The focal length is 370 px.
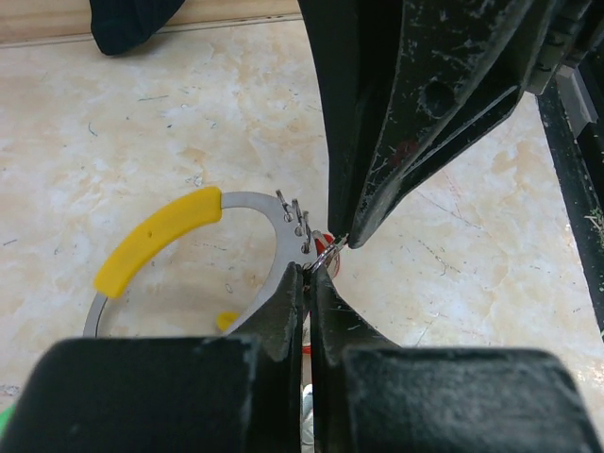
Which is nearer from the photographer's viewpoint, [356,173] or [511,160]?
[356,173]

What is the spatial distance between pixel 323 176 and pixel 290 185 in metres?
0.026

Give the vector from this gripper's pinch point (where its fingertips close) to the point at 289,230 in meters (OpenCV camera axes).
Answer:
(-0.008, -0.018, 0.007)

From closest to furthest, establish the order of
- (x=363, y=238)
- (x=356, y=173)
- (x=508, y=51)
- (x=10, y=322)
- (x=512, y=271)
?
(x=508, y=51), (x=356, y=173), (x=363, y=238), (x=10, y=322), (x=512, y=271)

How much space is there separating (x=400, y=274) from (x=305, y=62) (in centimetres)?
22.6

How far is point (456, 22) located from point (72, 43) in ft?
1.294

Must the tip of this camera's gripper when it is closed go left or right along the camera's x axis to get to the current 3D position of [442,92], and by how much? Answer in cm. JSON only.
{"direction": "right", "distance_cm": 2.8}

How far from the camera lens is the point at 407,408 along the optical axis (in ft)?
0.101

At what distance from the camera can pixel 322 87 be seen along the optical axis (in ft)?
0.344

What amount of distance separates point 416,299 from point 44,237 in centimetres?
23.2

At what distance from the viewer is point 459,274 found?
231 millimetres

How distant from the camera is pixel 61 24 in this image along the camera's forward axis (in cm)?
32.9

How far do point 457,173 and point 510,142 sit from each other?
0.066 m

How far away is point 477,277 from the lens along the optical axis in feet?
0.754

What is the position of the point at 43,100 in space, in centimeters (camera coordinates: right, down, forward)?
(-21.4, -10.3, 29.7)

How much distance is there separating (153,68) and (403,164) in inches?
12.07

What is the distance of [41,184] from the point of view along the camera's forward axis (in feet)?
0.821

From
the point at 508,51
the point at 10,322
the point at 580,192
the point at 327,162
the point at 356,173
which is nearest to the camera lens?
the point at 508,51

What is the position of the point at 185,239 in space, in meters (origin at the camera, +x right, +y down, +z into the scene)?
(-0.077, 0.008, 0.234)

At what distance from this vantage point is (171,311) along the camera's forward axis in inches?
8.14

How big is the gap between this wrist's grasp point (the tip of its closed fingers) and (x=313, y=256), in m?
0.008

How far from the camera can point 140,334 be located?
0.652ft

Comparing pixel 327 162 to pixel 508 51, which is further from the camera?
pixel 327 162

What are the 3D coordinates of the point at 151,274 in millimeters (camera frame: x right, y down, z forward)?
(-93, 28, 219)

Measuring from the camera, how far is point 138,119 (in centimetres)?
29.1

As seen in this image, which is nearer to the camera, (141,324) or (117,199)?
(141,324)

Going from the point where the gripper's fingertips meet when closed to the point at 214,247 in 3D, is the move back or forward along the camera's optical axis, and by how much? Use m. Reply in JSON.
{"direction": "forward", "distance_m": 0.082}
